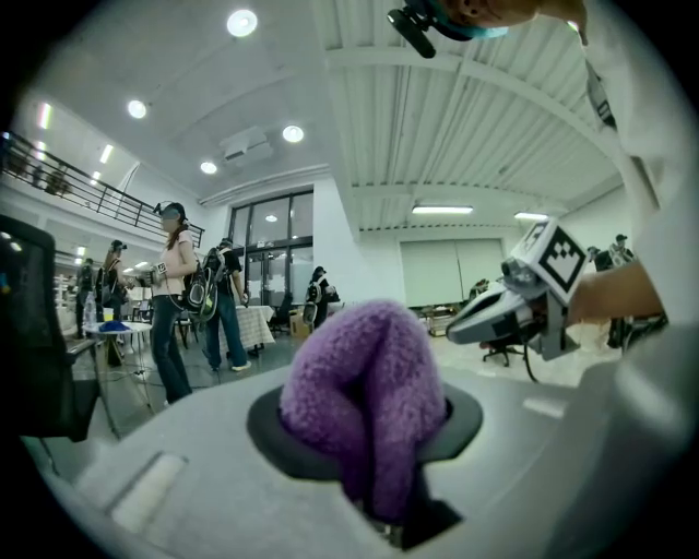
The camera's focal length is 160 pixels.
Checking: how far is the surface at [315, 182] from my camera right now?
189.6 inches
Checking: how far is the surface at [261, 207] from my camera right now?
207.7 inches
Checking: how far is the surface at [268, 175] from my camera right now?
178.0 inches
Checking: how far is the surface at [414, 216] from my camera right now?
150.7 inches
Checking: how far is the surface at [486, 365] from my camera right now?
70.4 inches
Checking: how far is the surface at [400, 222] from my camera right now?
162.5 inches
